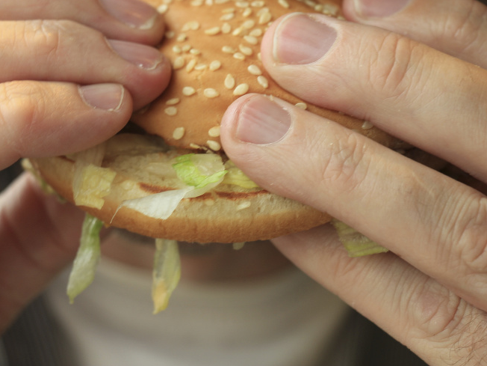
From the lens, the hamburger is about 14.6 centimetres away.
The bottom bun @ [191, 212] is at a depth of 14.3 centimetres.
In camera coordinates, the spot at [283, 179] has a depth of 13.8 centimetres.
